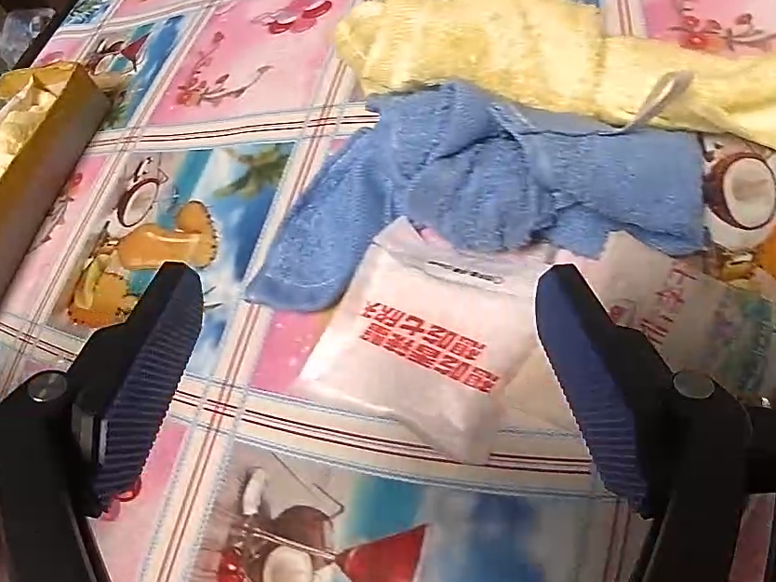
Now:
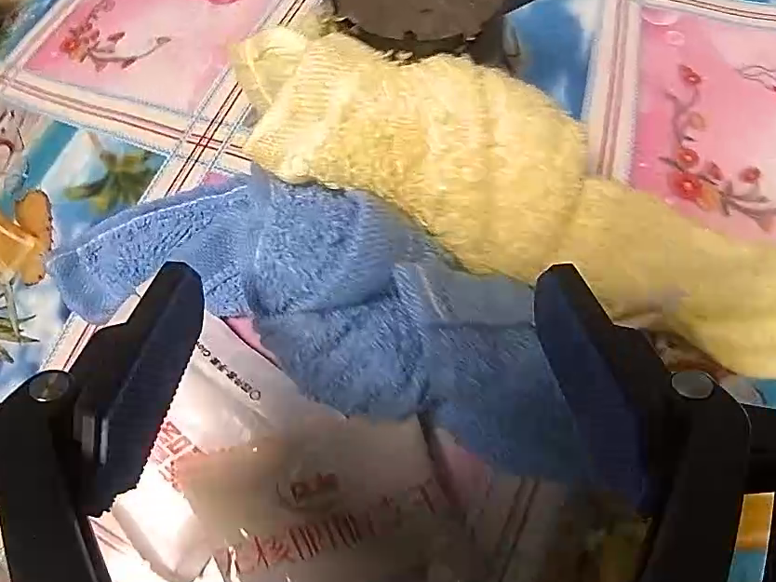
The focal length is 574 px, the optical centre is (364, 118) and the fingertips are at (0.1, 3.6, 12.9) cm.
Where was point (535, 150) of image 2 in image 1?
[561, 22]
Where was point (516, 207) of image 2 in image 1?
[561, 62]
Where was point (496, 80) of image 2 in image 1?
out of view
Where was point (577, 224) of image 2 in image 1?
[610, 65]
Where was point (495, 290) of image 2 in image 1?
[567, 119]
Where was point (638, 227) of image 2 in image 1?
[659, 60]
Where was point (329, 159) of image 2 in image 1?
[423, 64]
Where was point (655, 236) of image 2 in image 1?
[674, 63]
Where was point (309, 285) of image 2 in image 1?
[436, 138]
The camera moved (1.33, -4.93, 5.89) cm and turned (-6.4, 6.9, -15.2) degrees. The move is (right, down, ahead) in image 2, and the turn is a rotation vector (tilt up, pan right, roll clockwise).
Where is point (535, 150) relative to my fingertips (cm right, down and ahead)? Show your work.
Match in image 1: (561, 22)
Lens distortion: small
Without the rotation = (561, 22) rotated by (6.4, -6.9, 15.2) degrees = (516, 6)
Shift in y = 6 - 150 = -144 px
Pixels from centre = 6 - 118 = -112 px
Depth = (focal length × move down - pixels from centre × move ahead) / shift = (574 × (-4.93) - (-112) × 5.89) / (-144) = (-2829.82 - (-659.68)) / (-144) = -2170.14 / (-144) = 15.1 cm
Right of the camera = (x - centre x) × depth / focal length = (535 - 364) × 15.1 / 574 = 4.5 cm
Down from the camera = (y - centre y) × depth / focal length = (150 - 118) × 15.1 / 574 = 0.8 cm
Offset = (right, down, depth) - fingertips = (4.5, 0.8, 15.1) - (0.1, 3.6, 12.9) = (4.4, -2.8, 2.2) cm
Would closing now pinch that exact spot? no
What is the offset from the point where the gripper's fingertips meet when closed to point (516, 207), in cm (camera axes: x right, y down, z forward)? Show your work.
Match in image 1: (561, 62)
Lens distortion: small
Without the rotation = (561, 62) rotated by (6.4, -6.9, 15.2) degrees = (505, 44)
Shift in y = 44 - 207 = -163 px
Pixels from centre = 44 - 118 = -74 px
Depth = (focal length × move down - pixels from centre × move ahead) / shift = (574 × (-4.93) - (-74) × 5.89) / (-163) = (-2829.82 - (-435.86)) / (-163) = -2393.96 / (-163) = 14.7 cm
Right of the camera ≈ 4.0 cm
Down from the camera ≈ 2.4 cm
Offset = (right, down, depth) - fingertips = (4.0, 2.4, 14.7) - (0.1, 3.6, 12.9) = (3.9, -1.2, 1.8) cm
Would closing now pinch that exact spot? no
